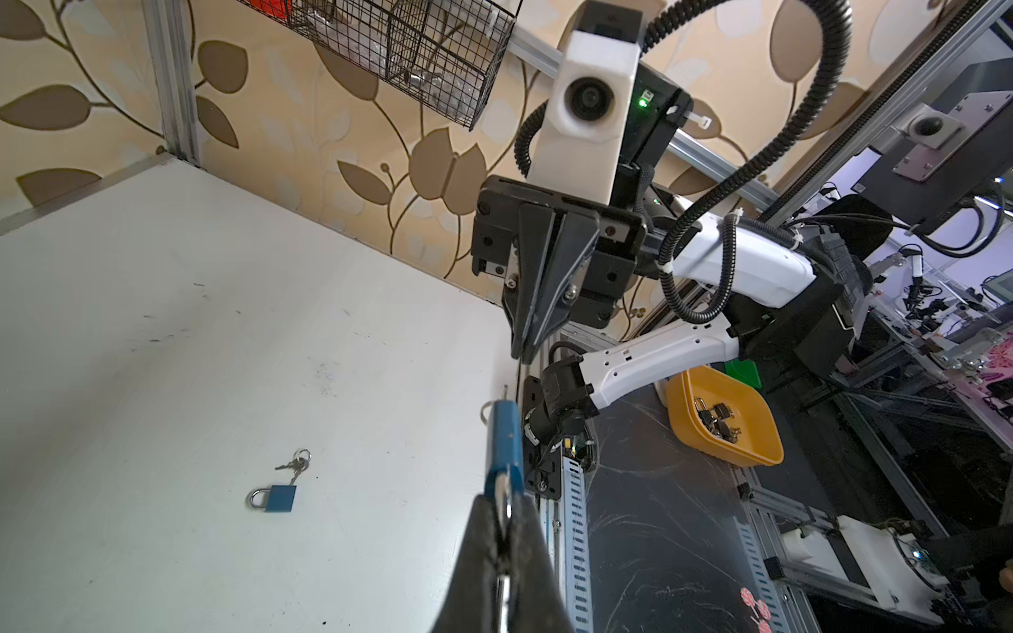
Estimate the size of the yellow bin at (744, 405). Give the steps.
True span ≈ 25.8 cm
Edges: (666, 391), (780, 442)
Apparent span = sqrt((780 - 666)^2 + (442 - 391)^2) = 125 px
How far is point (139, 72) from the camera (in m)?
0.56
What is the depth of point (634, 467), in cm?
63.6
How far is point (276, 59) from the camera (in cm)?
58.5
